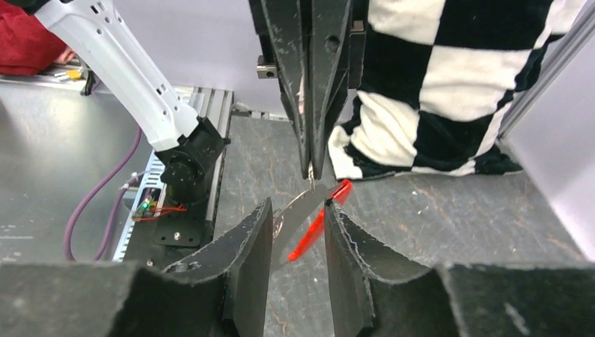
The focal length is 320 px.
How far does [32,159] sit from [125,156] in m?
0.141

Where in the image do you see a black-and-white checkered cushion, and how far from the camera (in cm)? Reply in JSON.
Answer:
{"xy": [450, 71], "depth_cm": 50.3}

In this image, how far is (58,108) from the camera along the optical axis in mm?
631

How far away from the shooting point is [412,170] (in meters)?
0.656

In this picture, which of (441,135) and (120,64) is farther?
(441,135)

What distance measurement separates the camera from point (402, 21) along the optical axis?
1.589 ft

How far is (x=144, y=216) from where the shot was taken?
19.83 inches

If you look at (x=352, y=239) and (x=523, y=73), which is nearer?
(x=352, y=239)

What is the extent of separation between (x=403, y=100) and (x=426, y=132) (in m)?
0.074

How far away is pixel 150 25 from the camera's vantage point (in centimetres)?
65.4

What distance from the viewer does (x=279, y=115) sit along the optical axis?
750 mm

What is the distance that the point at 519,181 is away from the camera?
72.8 centimetres

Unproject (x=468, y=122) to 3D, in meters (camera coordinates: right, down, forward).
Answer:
(0.310, -0.083, 0.578)

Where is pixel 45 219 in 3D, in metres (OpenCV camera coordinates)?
(-0.373, 0.075, 0.479)

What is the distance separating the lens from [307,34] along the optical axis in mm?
185

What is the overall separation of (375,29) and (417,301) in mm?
568

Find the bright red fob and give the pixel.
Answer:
(316,229)

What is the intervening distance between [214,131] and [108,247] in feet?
0.747

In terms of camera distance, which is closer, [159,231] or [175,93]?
[175,93]
